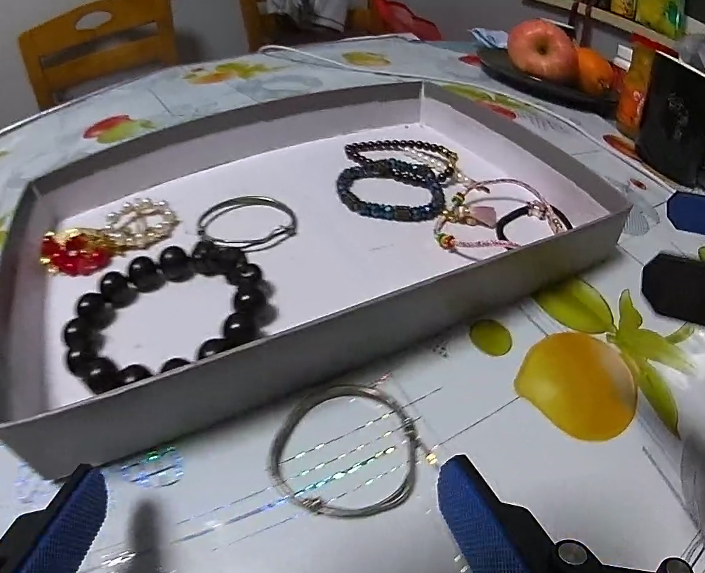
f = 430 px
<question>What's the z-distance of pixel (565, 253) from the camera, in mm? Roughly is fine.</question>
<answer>177</answer>
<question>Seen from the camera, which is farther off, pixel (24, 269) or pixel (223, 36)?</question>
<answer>pixel (223, 36)</answer>
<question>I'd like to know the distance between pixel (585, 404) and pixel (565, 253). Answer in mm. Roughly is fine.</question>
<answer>66</answer>
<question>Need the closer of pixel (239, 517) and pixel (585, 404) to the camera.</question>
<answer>pixel (239, 517)</answer>
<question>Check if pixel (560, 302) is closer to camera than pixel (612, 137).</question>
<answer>Yes.</answer>
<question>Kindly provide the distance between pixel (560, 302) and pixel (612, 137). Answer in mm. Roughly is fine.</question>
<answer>329</answer>
